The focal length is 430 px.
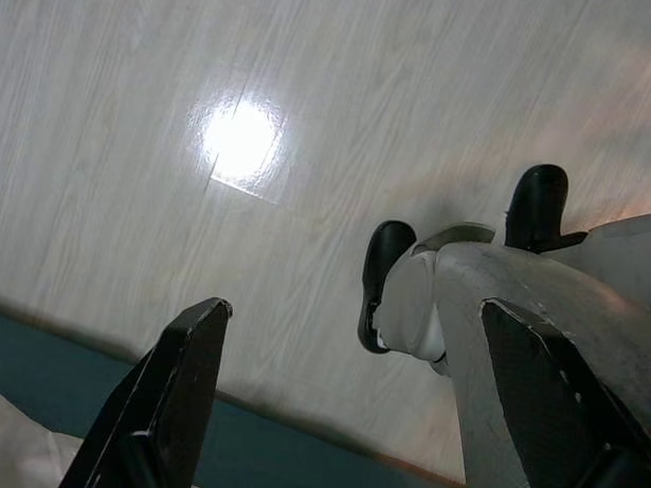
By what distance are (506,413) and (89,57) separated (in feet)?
2.219

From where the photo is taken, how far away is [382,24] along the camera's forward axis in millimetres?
578

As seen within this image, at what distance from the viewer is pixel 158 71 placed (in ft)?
1.940

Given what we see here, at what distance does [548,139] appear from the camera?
0.587 metres

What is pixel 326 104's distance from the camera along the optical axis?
586 millimetres

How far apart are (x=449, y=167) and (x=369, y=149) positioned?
11.2 cm

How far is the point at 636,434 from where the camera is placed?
0.068 metres

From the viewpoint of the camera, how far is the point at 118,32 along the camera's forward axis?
0.583 m

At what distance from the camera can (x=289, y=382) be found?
2.181 ft

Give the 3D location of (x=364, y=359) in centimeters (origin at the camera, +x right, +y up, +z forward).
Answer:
(6.0, -17.6, 65.8)

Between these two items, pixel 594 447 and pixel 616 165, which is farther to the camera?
pixel 616 165

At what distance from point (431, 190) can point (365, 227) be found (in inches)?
4.09

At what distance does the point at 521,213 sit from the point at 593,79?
214mm

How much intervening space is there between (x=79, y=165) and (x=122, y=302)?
20.6 centimetres

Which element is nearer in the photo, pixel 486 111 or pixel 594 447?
pixel 594 447

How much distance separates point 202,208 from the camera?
0.622m

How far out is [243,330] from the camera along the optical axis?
25.68 inches

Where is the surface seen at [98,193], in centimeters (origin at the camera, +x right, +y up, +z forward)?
(-32.5, 7.3, 61.8)

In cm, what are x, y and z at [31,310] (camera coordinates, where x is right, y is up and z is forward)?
(-43.2, -9.8, 63.0)

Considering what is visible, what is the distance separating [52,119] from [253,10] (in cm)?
31.9
